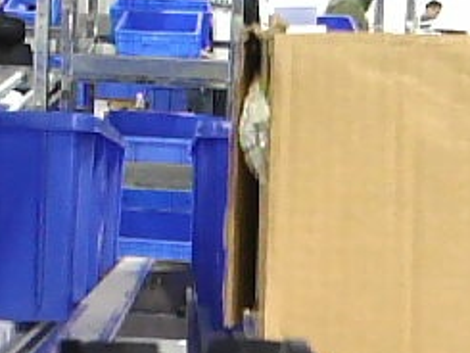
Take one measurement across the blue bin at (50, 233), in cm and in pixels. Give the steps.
Physical size ≈ 16.5 cm
Edge pixels: (47, 319), (55, 113)
Size in pixels = √((55 − 47)² + (319 − 113)²) = 206 px
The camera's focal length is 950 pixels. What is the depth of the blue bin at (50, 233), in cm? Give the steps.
Depth = focal length × physical size / size in pixels = 950 × 16.5 / 206 = 76.1 cm
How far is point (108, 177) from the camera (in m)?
0.928
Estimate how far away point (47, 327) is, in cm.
79.7
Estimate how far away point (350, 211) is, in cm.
43.1
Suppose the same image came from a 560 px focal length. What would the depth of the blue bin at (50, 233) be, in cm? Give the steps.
Depth = focal length × physical size / size in pixels = 560 × 16.5 / 206 = 44.9 cm
